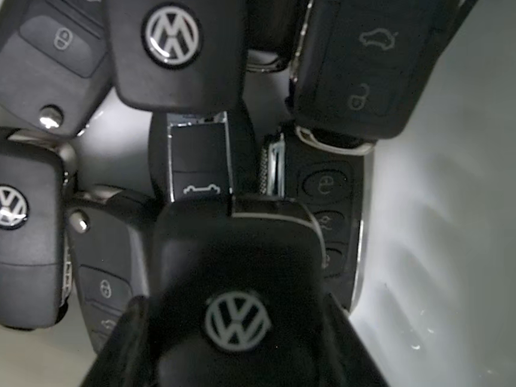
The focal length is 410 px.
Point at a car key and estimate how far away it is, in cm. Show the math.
Position in the image: (15, 171)
Opposite edges: (10, 327), (18, 129)
Apparent span = sqrt((18 - 10)^2 + (327 - 129)^2) = 198 px
Actual span: about 6.3 cm
Depth = focal length * actual span / apparent span = 410 * 6.3 / 198 = 13.0 cm
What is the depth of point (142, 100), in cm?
8.8
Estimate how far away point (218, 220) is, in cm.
8.7
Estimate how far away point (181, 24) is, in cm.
8.4
